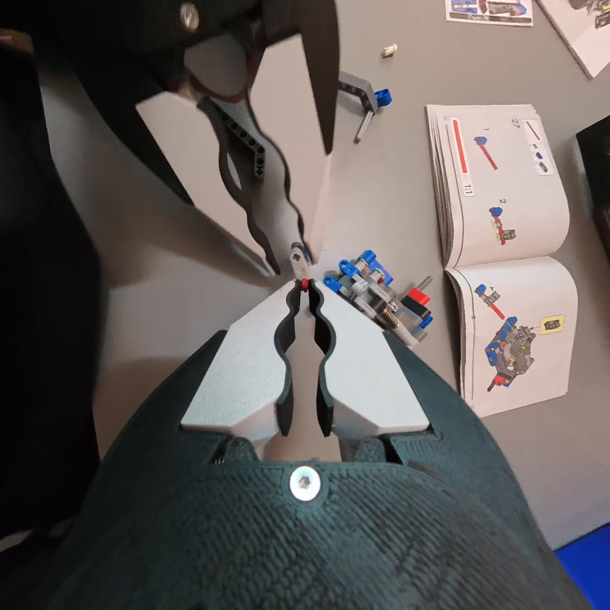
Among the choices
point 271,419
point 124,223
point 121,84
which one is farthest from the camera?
point 124,223

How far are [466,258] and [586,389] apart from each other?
17.9cm

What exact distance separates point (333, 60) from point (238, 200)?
6.8cm

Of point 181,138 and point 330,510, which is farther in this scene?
point 181,138

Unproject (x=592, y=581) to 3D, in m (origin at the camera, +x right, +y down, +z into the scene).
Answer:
(0.232, 0.223, 0.206)

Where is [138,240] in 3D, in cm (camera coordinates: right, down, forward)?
(-11.7, -4.5, 17.9)

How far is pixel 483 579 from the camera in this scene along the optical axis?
39 mm

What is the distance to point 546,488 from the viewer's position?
235 mm

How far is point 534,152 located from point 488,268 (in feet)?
0.353

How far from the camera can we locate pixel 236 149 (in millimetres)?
189

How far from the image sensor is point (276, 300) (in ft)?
0.367

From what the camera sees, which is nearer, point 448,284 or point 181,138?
point 181,138

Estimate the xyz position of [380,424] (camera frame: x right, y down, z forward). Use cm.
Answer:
(1.9, 3.0, 6.4)

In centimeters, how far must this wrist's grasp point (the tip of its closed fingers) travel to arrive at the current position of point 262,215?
7.4

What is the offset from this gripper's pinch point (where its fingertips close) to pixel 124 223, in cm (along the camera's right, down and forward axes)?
(-12.6, -4.2, 2.5)

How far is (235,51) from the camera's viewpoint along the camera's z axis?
0.357 feet

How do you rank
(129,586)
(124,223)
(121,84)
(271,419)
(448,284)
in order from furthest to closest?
(448,284), (124,223), (121,84), (271,419), (129,586)

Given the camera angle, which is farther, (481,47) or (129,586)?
(481,47)

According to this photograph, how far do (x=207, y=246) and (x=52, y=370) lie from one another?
0.115 m

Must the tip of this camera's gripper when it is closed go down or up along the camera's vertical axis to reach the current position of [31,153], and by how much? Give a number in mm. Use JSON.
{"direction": "up", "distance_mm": 80}

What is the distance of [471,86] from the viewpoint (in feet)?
0.718

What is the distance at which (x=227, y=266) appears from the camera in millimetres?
189

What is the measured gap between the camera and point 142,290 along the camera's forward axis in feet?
0.591

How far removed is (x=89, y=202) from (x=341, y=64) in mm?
213

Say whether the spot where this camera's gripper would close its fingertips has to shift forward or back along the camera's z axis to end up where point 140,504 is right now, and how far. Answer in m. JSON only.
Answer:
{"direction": "back", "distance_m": 0.103}

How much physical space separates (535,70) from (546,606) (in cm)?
36.0

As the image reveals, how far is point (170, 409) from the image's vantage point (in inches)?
2.63
